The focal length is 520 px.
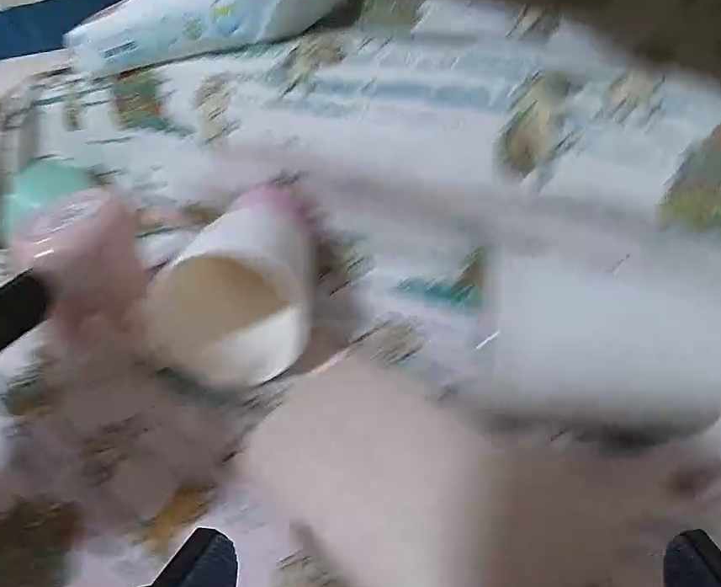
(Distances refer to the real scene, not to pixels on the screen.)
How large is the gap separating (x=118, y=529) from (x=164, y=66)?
31.7cm

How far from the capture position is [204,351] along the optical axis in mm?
271

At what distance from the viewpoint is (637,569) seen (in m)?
0.155

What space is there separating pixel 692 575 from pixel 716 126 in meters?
0.200

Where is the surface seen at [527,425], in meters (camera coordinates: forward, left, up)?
(0.222, -0.076, -0.060)

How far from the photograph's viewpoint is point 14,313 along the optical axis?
138mm

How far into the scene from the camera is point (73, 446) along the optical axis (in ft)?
0.769

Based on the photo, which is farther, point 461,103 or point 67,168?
point 67,168

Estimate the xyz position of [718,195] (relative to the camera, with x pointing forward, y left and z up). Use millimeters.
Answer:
(197, -163, 53)

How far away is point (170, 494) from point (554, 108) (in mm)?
251

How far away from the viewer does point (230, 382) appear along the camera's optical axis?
0.867 ft

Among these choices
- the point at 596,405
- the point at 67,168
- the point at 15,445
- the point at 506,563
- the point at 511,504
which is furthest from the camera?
the point at 67,168

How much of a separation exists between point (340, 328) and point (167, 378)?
10.2 cm

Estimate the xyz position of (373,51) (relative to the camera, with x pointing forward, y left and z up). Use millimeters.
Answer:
(266, -3, 135)

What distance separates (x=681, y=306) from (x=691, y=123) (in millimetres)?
88

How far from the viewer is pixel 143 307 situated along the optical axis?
0.283 metres

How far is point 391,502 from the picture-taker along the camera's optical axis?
0.197 m

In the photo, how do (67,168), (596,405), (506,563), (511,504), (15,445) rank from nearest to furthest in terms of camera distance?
(506,563)
(511,504)
(596,405)
(15,445)
(67,168)

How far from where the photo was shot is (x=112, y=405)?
0.844 feet

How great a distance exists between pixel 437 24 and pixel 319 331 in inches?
8.76

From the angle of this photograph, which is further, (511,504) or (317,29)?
(317,29)

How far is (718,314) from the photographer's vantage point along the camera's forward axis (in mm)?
183

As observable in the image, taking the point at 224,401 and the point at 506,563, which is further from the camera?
the point at 224,401
